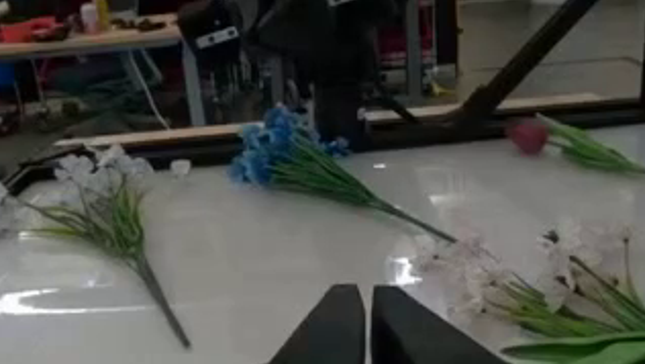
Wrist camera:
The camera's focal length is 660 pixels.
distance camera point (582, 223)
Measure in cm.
53.3 cm
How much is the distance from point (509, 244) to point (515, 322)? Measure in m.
0.120 m
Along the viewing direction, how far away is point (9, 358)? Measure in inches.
17.1 in
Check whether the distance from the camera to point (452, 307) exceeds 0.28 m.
yes
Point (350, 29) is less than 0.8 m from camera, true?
yes
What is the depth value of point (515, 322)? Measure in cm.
40.9 cm
